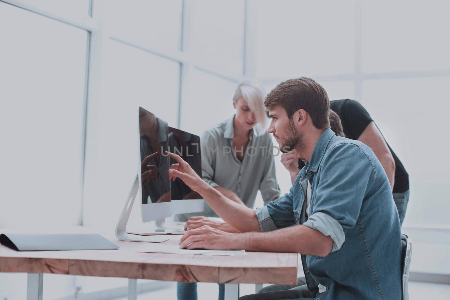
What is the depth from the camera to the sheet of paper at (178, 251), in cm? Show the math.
Opposite edges: (137, 249), (246, 253)
Physical span parallel to the image plane ~ 30.1 cm
Span in the image = sqrt((246 - 137)**2 + (253 - 249)**2) = 109 px
Focal length ~ 410 px
Distance from the camera = focal length * physical span / span in the image = 410 * 30.1 / 109 = 113.2 cm
